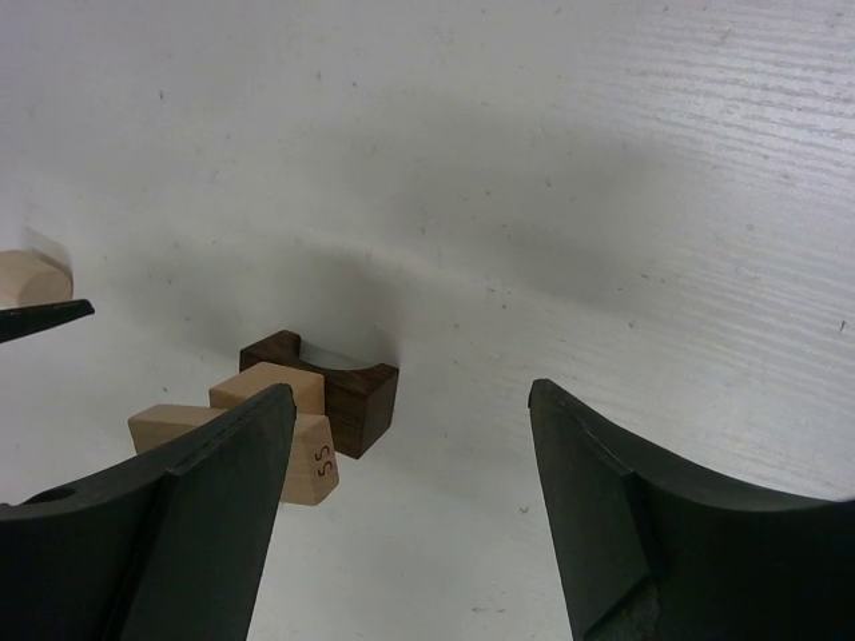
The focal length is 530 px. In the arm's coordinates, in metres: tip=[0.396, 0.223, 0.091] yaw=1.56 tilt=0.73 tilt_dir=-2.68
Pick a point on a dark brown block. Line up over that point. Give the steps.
Dark brown block: at (361, 394)
Where the gripper would land: (478, 338)
Offset right in the picture: about -0.037 m
Offset up in the picture: about -0.018 m
Picture right, in the arm's axes = (cos(yaw), sin(yaw)) = (cos(1.56), sin(1.56)) = (0.011, 1.000)
Picture up, in the arm's axes = (-sin(yaw), cos(yaw)) = (-1.000, 0.011)
Move = offset right * picture right + offset up * picture up = -0.037 * (0.011, 1.000) + (-0.018) * (-1.000, 0.011) = (0.018, -0.037) m
Target = tip + move = (0.396, 0.223) + (0.018, -0.037) = (0.414, 0.186) m
Distance to move = sqrt(0.018^2 + (-0.037)^2) = 0.041 m
Lined up to begin with (within 0.02 m)? 0.041 >= 0.02, so no
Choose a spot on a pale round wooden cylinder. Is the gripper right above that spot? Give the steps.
Pale round wooden cylinder: at (31, 281)
Where the gripper would land: (478, 338)
Offset right in the picture: about -0.229 m
Offset up in the picture: about 0.016 m
Picture right, in the arm's axes = (cos(yaw), sin(yaw)) = (cos(1.56), sin(1.56)) = (0.011, 1.000)
Picture up, in the arm's axes = (-sin(yaw), cos(yaw)) = (-1.000, 0.011)
Move = offset right * picture right + offset up * picture up = -0.229 * (0.011, 1.000) + 0.016 * (-1.000, 0.011) = (-0.019, -0.229) m
Target = tip + move = (0.396, 0.223) + (-0.019, -0.229) = (0.377, -0.006) m
Distance to move = sqrt((-0.019)^2 + (-0.229)^2) = 0.230 m
Lined up (within 0.02 m)? 0.230 >= 0.02, so no
